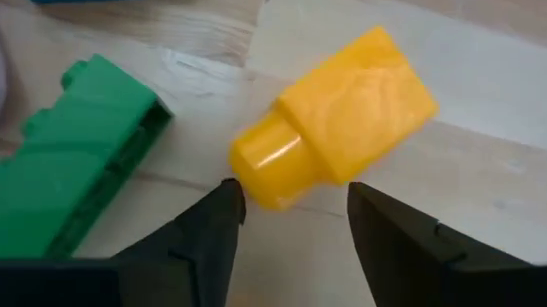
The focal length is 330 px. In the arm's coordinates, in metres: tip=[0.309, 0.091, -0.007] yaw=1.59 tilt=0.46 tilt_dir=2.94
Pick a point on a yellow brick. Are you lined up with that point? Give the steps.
Yellow brick: at (334, 132)
Going straight down, the gripper lands at: (295, 193)
Gap right in the picture ≈ 0.006 m
Gap up in the picture ≈ 0.018 m
Picture right, in the arm's axes = (cos(yaw), sin(yaw)) = (cos(1.59), sin(1.59)) = (-0.019, 1.000)
Picture up, in the arm's axes = (-sin(yaw), cos(yaw)) = (-1.000, -0.019)
Move = gap right × picture right + gap up × picture up = 0.006 × (-0.019, 1.000) + 0.018 × (-1.000, -0.019) = (-0.018, 0.006) m
New position = tip + move = (0.309, 0.091) + (-0.018, 0.006) = (0.291, 0.097) m
Length of the move = √((-0.018)² + 0.006²) = 0.019 m
Lined up (within 0.02 m)? 0.019 < 0.02, so yes
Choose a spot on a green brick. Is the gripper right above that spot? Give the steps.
Green brick: at (54, 177)
Going straight down, the gripper lands at: (295, 193)
Gap right in the picture ≈ -0.065 m
Gap up in the picture ≈ 0.006 m
Picture right, in the arm's axes = (cos(yaw), sin(yaw)) = (cos(1.59), sin(1.59)) = (-0.019, 1.000)
Picture up, in the arm's axes = (-sin(yaw), cos(yaw)) = (-1.000, -0.019)
Move = gap right × picture right + gap up × picture up = -0.065 × (-0.019, 1.000) + 0.006 × (-1.000, -0.019) = (-0.005, -0.065) m
New position = tip + move = (0.309, 0.091) + (-0.005, -0.065) = (0.304, 0.026) m
Length of the move = √((-0.005)² + (-0.065)²) = 0.065 m
Lined up (within 0.02 m)? 0.065 ≥ 0.02, so no
